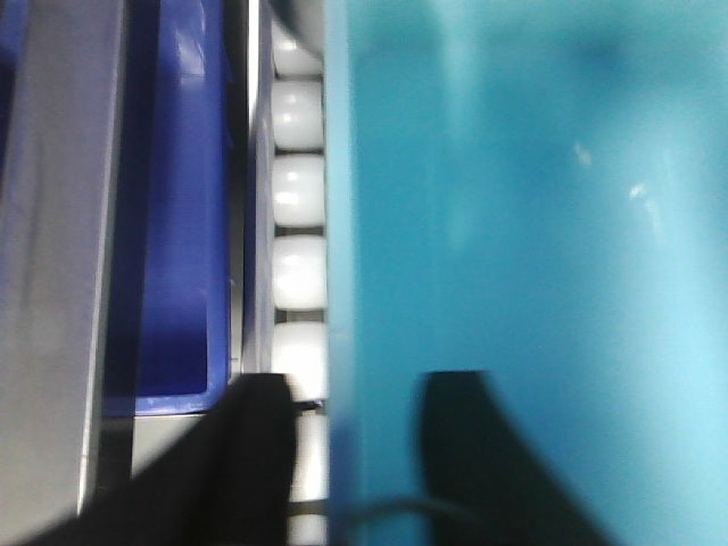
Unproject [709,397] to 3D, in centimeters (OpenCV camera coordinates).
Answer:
(13.4, 5.6, 20.9)

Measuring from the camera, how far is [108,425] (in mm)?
195

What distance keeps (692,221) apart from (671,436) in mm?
81

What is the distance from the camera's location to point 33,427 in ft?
0.604

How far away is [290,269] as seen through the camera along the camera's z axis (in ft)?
0.743

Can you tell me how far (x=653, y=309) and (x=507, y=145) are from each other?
0.265 feet

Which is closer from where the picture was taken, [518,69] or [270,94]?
[518,69]

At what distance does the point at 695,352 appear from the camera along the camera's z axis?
0.211 metres

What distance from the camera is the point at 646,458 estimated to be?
0.658 feet

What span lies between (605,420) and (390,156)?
0.417 ft

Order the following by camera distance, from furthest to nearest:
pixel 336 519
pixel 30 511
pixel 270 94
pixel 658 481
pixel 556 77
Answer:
pixel 270 94 > pixel 556 77 > pixel 658 481 > pixel 30 511 > pixel 336 519

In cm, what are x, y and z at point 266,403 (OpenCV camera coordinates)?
(-1.4, 2.8, 9.9)

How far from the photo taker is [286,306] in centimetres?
23.0

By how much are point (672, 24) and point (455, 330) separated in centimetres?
14.4

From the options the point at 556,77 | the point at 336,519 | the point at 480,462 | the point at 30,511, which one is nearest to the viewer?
the point at 480,462

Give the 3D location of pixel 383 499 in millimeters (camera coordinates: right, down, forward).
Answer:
(13, 90, 200)

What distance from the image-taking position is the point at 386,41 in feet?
0.725

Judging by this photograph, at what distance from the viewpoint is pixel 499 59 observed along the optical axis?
0.750 ft

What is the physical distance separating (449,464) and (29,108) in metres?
0.199

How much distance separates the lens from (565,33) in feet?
0.738

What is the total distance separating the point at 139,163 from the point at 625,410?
20.7 cm

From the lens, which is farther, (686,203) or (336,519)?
(686,203)

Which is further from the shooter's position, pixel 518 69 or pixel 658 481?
pixel 518 69
